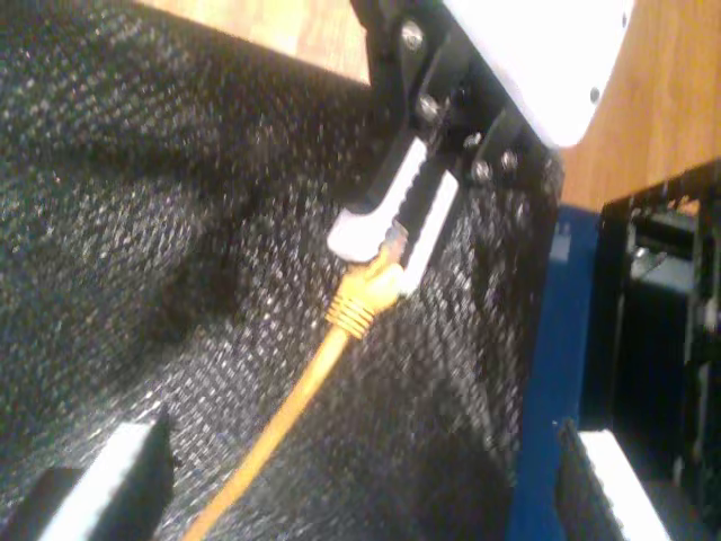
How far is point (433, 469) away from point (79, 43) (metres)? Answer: Straight line: 0.422 m.
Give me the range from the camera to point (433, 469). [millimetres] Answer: That's 559 mm.
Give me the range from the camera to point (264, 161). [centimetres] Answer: Looks like 53.4 cm.
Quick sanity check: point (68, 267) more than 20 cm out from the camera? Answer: yes
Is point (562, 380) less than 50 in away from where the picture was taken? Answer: yes
